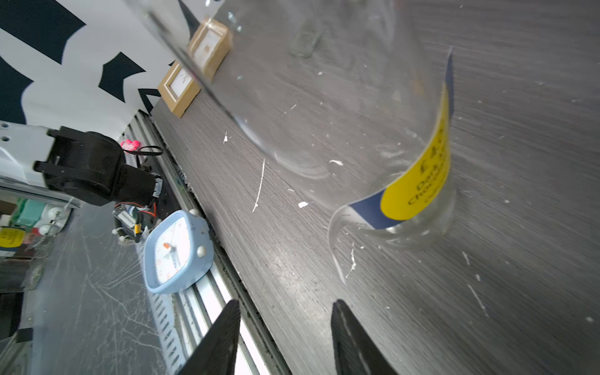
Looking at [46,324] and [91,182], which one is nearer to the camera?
[91,182]

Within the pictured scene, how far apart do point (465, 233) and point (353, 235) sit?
87 mm

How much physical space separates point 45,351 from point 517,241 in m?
0.787

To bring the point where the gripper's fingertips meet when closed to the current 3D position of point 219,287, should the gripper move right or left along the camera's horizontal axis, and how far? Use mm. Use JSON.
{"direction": "left", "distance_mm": 89}

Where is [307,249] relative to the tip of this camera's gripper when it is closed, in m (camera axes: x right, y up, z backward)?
(0.019, -0.010, -0.130)

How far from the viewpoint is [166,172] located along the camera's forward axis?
40.6 cm

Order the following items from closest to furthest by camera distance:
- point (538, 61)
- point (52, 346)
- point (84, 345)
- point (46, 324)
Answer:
point (538, 61) → point (84, 345) → point (52, 346) → point (46, 324)

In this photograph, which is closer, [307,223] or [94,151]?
[307,223]

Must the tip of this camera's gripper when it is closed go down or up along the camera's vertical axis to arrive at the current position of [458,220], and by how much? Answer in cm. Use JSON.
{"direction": "up", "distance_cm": 2.7}

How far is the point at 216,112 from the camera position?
38.7cm

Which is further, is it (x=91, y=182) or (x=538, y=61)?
(x=91, y=182)

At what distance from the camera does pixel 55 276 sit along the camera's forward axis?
524mm

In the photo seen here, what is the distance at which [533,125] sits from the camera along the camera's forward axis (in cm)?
16.3

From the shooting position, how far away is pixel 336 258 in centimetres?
20.8

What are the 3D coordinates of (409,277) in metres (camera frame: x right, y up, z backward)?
(0.100, -0.068, -0.174)

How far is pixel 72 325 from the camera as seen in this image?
41.6 centimetres

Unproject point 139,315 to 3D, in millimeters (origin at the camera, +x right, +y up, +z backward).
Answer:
(-229, -182, -322)

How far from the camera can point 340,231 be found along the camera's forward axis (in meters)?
0.214

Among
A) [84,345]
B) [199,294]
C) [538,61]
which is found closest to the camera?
[538,61]

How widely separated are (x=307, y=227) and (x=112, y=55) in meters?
0.606

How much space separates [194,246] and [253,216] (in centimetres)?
8.0

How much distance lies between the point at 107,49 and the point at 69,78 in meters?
0.102

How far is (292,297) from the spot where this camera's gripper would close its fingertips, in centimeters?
13.5

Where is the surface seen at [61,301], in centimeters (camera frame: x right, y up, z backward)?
(-50.8, -23.5, -46.9)

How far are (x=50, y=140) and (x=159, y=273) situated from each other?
0.715 ft

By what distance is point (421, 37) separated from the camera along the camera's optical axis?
231 millimetres

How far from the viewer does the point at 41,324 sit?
1.592ft
